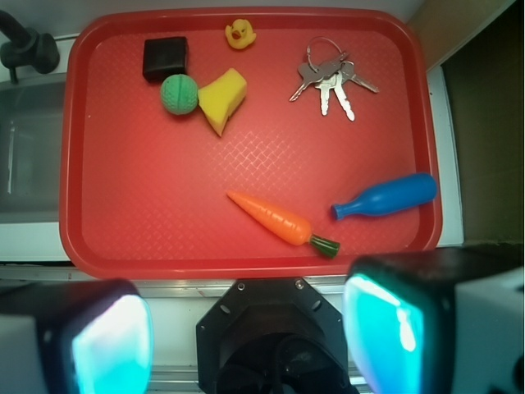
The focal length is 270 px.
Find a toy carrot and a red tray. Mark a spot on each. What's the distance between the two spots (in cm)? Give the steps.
Toy carrot: pixel (278, 222), depth ≈ 29.7 cm
Red tray: pixel (247, 247), depth ≈ 31.2 cm
Gap across the image ≈ 4.5 cm
Depth gap = 31.2 - 29.7 = 1.5 cm
Total distance = sqrt(gap across the image^2 + depth gap^2) = sqrt(4.5^2 + 1.5^2) = 4.7 cm
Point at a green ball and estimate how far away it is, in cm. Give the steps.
Location: (180, 92)
Opposite edges: (178, 75), (180, 115)
Apparent size = sqrt((180 - 178)^2 + (115 - 75)^2) = 40 px
Physical size ≈ 4.4 cm
Distance from the camera = focal length * physical size / apparent size = 270 * 4.4 / 40 = 29.7 cm
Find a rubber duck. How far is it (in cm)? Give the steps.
Location: (240, 34)
Opposite edges: (233, 22), (246, 47)
Apparent size = sqrt((246 - 233)^2 + (47 - 22)^2) = 28 px
Physical size ≈ 3.3 cm
Distance from the camera = focal length * physical size / apparent size = 270 * 3.3 / 28 = 31.8 cm
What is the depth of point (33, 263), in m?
0.320
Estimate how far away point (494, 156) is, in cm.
27.7
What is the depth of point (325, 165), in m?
0.322
